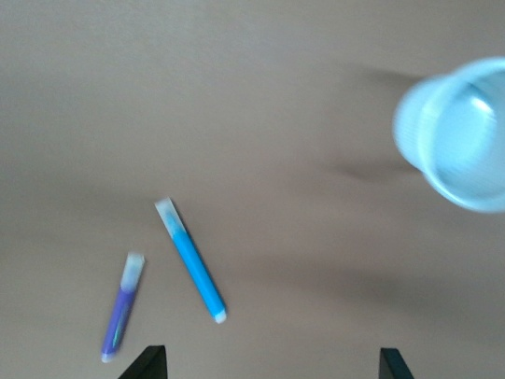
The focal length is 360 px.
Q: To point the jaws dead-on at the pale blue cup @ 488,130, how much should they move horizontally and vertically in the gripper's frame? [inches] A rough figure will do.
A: 6 in right and 5 in up
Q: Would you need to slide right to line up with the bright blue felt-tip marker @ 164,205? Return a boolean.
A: False
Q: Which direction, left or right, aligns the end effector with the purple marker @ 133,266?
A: Left
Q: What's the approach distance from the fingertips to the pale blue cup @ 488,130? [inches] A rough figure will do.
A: About 6 in
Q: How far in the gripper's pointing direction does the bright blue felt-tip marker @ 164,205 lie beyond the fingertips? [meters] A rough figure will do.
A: About 0.18 m
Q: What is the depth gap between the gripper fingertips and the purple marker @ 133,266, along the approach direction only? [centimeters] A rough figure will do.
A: About 19 cm
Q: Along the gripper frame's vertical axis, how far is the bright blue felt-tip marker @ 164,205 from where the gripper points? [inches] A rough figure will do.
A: 2 in up
